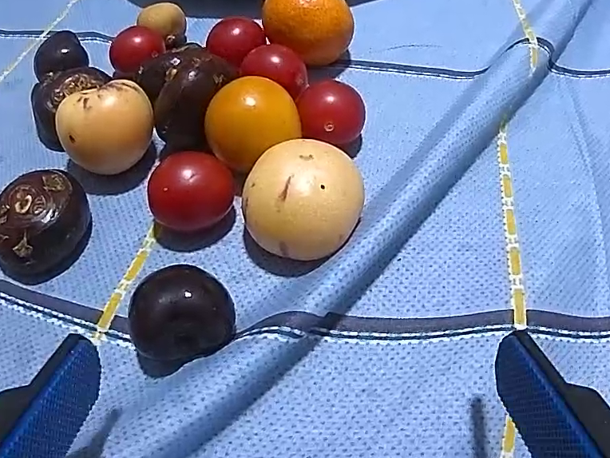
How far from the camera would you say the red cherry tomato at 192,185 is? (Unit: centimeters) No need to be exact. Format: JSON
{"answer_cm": 17}
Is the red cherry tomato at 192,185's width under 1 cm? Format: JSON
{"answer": false}
